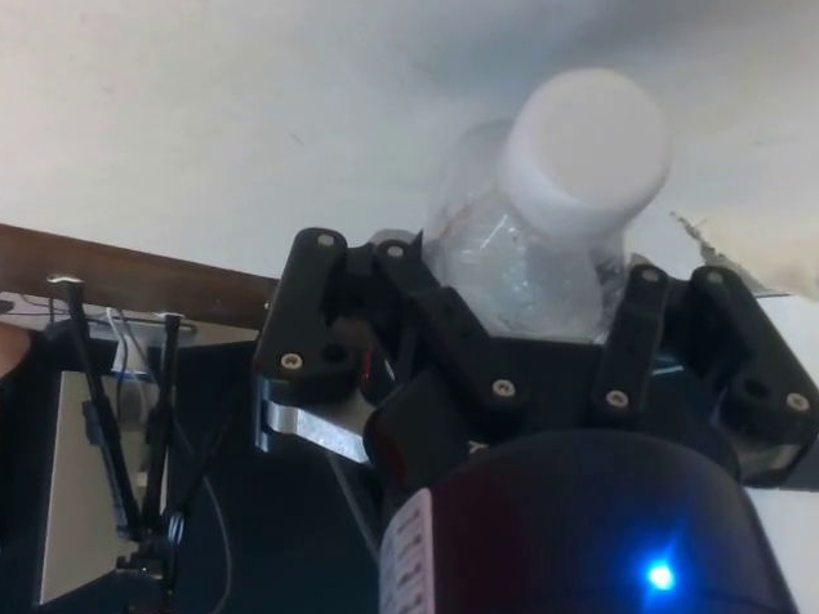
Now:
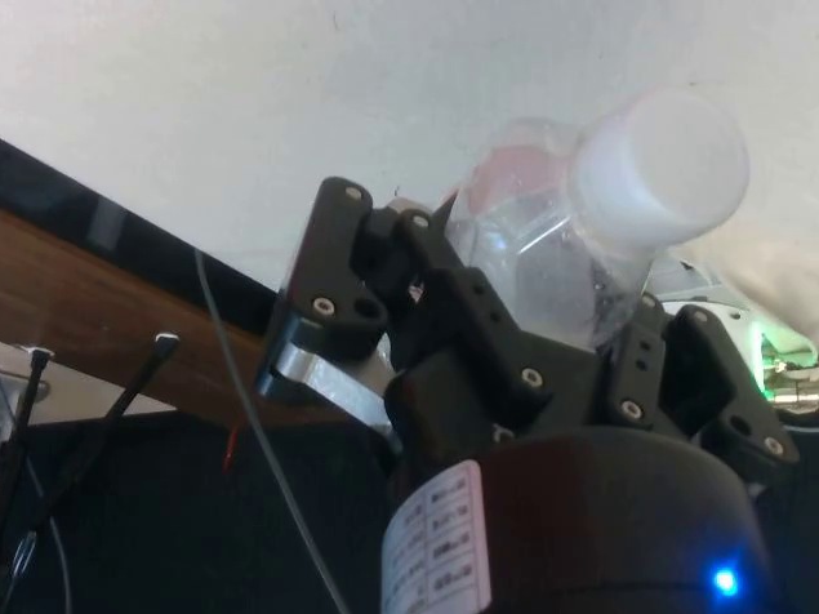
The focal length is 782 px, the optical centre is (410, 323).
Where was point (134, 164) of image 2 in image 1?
[167, 234]
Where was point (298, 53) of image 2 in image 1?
[276, 162]
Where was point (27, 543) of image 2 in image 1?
[178, 519]
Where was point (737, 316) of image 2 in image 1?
out of view
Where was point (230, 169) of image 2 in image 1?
[259, 232]
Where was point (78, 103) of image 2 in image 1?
[86, 205]
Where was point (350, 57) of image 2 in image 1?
[333, 161]
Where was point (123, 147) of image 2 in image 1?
[148, 226]
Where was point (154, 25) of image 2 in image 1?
[118, 156]
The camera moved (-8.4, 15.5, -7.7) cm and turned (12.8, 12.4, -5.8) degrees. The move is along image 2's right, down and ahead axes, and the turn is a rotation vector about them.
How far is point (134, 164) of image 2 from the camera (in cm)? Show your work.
In image 1: (167, 234)
Lens distortion: small
Corrected for the turn = (167, 234) rotated by (-12.8, -12.4, 5.8) degrees = (-32, 374)
Shift in y = 374 - 164 = 210 px
Pixels from centre = 374 - 323 = 51 px
Depth = (focal length * move down - pixels from centre * move ahead) / shift = (782 * 15.5 - 51 * (-7.7)) / 210 = (12121 - (-392.7)) / 210 = 12513.7 / 210 = 59.6 cm
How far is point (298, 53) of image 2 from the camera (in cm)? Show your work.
In image 1: (276, 162)
Lens distortion: small
Corrected for the turn = (276, 162) rotated by (-12.8, -12.4, 5.8) degrees = (106, 313)
Shift in y = 313 - 53 = 260 px
Pixels from centre = 313 - 323 = -10 px
Depth = (focal length * move down - pixels from centre * move ahead) / shift = (782 * 15.5 - (-10) * (-7.7)) / 260 = (12121 - 77) / 260 = 12044 / 260 = 46.3 cm
